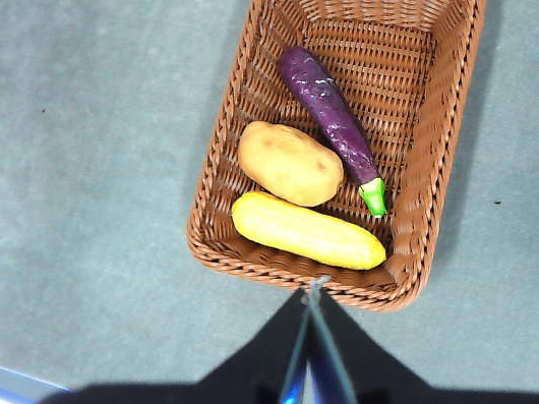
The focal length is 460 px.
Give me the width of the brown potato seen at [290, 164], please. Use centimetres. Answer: 5.6
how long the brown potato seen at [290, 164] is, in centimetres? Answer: 8.9
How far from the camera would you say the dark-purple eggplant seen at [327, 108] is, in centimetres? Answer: 38.1
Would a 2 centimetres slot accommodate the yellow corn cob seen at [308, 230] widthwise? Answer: No.
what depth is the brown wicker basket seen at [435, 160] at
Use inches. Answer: 13.9
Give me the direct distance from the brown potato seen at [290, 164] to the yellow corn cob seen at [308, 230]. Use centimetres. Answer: 5.5
